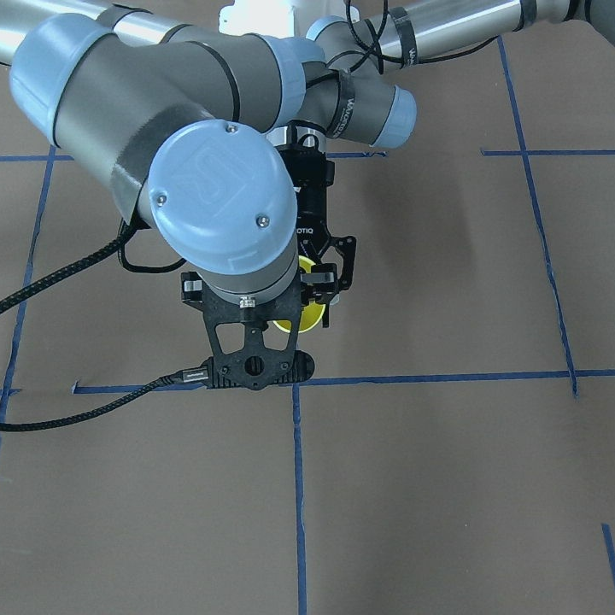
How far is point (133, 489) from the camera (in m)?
0.77
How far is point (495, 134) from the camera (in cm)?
103.1
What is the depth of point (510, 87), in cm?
107.6
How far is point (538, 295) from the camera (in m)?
0.91
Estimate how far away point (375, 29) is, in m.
0.78
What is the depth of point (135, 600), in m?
0.71
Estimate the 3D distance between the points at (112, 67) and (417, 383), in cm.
61.0
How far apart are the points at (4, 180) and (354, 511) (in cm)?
75.5
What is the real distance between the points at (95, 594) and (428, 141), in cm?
83.8
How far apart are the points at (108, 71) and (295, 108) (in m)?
0.19
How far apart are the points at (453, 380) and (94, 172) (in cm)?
61.1
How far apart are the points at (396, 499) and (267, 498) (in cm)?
16.9
